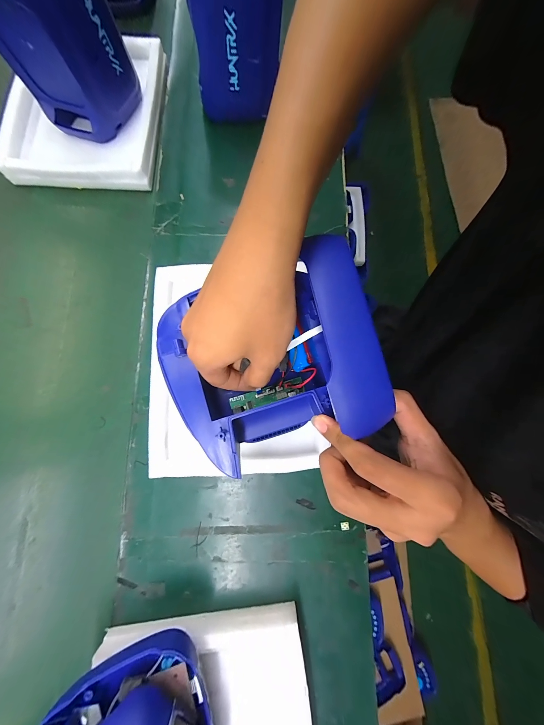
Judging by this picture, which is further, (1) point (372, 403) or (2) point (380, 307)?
(2) point (380, 307)

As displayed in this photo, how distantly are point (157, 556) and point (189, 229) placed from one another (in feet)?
1.955

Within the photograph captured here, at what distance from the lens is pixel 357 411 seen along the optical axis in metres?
0.177

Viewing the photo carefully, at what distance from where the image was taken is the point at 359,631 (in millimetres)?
379

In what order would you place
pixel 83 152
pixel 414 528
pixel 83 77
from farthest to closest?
pixel 83 152
pixel 83 77
pixel 414 528

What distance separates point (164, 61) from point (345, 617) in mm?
1185

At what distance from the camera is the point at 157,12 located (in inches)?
27.16

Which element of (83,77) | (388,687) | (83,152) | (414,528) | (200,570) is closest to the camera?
(414,528)

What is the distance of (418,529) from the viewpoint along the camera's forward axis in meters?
0.161

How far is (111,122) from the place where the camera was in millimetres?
508

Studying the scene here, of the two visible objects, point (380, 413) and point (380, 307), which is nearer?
point (380, 413)

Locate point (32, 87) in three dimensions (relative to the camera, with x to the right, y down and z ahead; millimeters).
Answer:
(-451, -517, 463)

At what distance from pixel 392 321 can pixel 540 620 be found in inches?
17.40

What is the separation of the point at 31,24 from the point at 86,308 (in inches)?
16.72

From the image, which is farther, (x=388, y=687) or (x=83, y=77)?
(x=388, y=687)

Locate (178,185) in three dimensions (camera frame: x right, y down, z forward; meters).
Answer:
(-0.200, -0.376, 0.524)

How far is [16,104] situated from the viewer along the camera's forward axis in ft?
1.569

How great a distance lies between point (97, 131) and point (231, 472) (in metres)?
0.724

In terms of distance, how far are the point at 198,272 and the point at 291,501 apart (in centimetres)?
43.6

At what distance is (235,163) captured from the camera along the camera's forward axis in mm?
536

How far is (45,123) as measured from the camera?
0.509 m

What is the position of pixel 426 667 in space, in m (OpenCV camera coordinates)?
(0.581, 1.143, 0.923)

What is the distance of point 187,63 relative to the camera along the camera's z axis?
1.947ft
